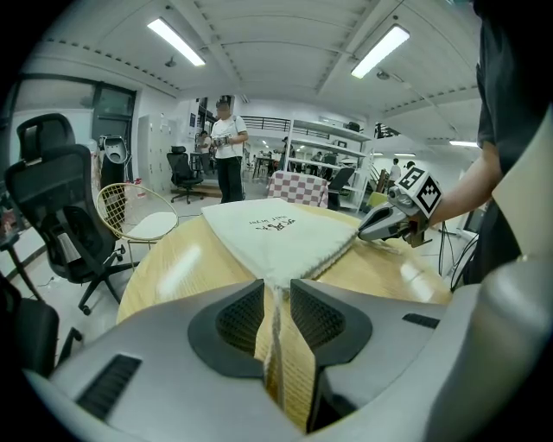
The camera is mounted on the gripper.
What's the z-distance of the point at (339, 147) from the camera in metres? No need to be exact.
2.5
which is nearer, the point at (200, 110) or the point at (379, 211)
point at (379, 211)
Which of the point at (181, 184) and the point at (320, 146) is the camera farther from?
point at (320, 146)
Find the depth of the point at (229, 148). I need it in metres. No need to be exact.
1.7
